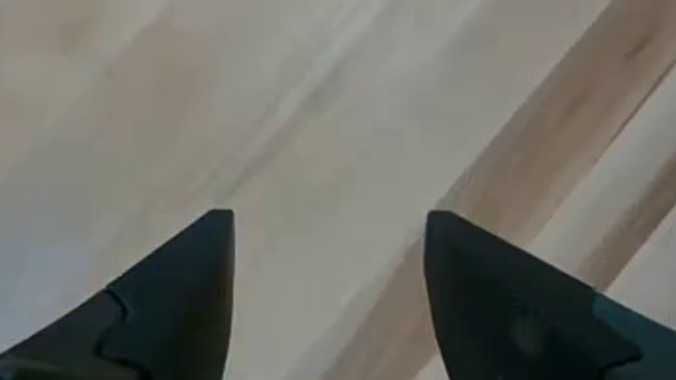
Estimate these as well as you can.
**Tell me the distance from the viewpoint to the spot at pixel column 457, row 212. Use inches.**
10.9 inches

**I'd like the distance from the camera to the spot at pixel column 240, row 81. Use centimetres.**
24.6 centimetres

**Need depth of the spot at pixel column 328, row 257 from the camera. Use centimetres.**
26.3 centimetres

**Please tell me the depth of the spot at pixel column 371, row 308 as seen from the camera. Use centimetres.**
27.1 centimetres

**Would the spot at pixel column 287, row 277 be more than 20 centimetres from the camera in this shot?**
yep

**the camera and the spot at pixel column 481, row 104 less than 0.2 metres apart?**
nope

